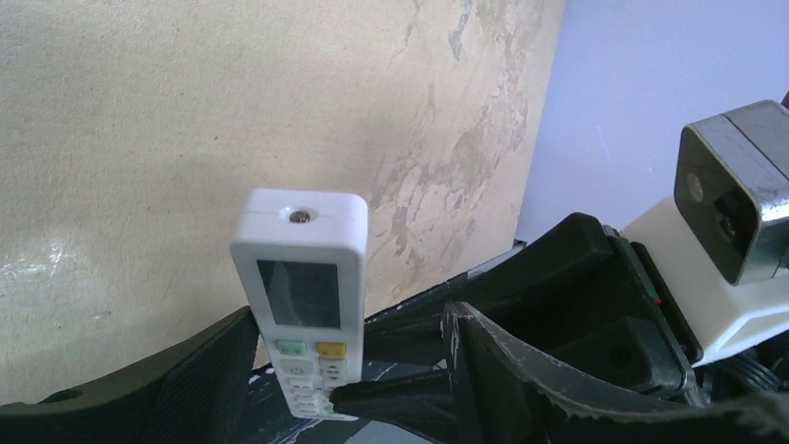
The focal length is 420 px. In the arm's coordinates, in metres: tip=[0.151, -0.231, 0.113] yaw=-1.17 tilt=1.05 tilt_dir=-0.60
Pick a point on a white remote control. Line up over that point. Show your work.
White remote control: at (298, 246)
Where the gripper would land: (181, 245)
Error right in the picture: about -0.035 m (as if seen from straight overhead; perspective puts the point's pixel right of the landing spot)
Error up in the picture: about 0.036 m
Picture right, in the arm's axes = (cos(yaw), sin(yaw)) = (cos(-1.17), sin(-1.17)) = (0.390, -0.921)
Picture up, in the arm's axes = (-sin(yaw), cos(yaw)) = (0.921, 0.390)
Move = error right * picture right + error up * picture up = -0.035 * (0.390, -0.921) + 0.036 * (0.921, 0.390) = (0.020, 0.046) m
Target = tip + move = (0.151, -0.231) + (0.020, 0.046) = (0.171, -0.185) m
Length of the move = sqrt(0.020^2 + 0.046^2) = 0.050 m
Already lined up (within 0.02 m)? 0.050 >= 0.02, so no
